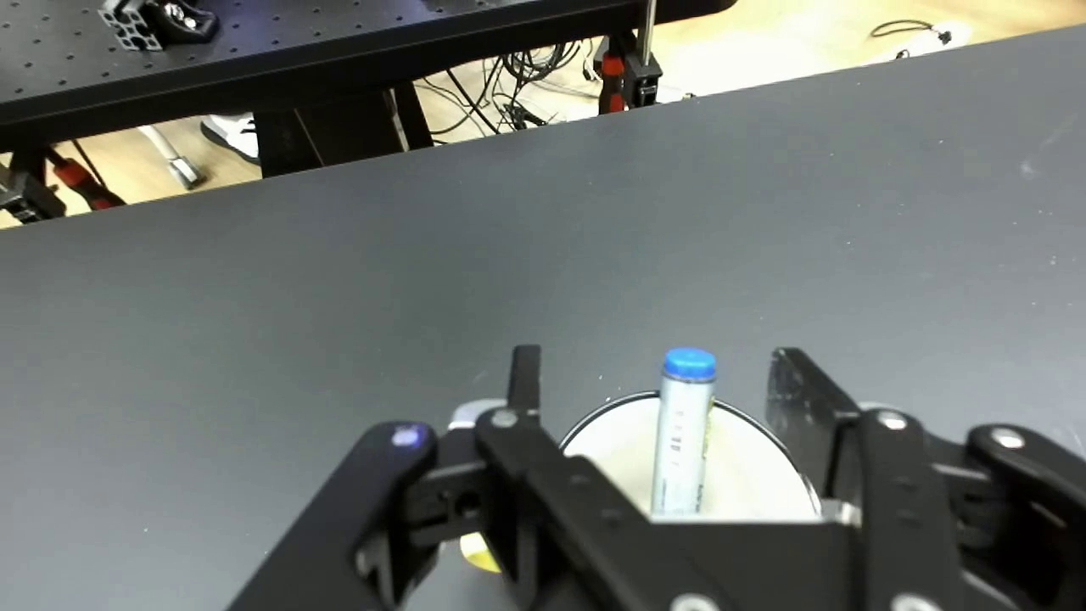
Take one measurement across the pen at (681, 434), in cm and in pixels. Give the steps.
Real span ~ 1.4 cm
Edge pixels: (657, 431), (705, 437)
Apparent span = sqrt((705 - 657)**2 + (437 - 431)**2) = 48 px
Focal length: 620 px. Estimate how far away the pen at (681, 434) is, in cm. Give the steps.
Depth = focal length * real span / apparent span = 620 * 1.4 / 48 = 18.1 cm
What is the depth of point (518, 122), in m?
1.433
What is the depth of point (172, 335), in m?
0.363
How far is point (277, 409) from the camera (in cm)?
33.3
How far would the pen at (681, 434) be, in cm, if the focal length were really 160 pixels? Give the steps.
Depth = focal length * real span / apparent span = 160 * 1.4 / 48 = 4.7 cm
